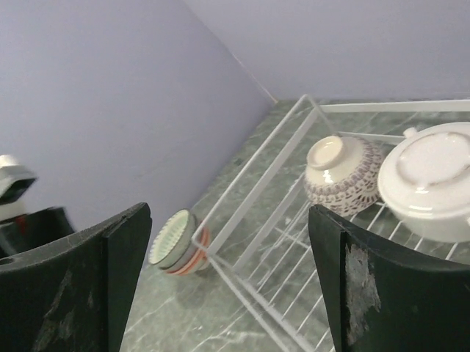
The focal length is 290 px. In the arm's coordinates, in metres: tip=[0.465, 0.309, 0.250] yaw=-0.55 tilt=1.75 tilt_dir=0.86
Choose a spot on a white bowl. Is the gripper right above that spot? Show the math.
White bowl: pixel (424, 172)
Spot straight below the gripper: below the image
Gap right in the image ≈ 0.096 m
Gap up in the image ≈ 0.089 m
Image right, in the arm's axes = (cos(yaw), sin(yaw)) = (cos(-0.55), sin(-0.55)) = (0.853, -0.523)
Image up, in the arm's axes = (-sin(yaw), cos(yaw)) = (0.523, 0.853)
Move = gap right · image right + gap up · image up = 0.096 · (0.853, -0.523) + 0.089 · (0.523, 0.853) = (0.128, 0.026) m
Goal = tip + move = (0.465, 0.309) + (0.128, 0.026) = (0.593, 0.335) m
Length of the move = √(0.128² + 0.026²) = 0.131 m
Lined up (within 0.02 m)? 0.131 ≥ 0.02, so no
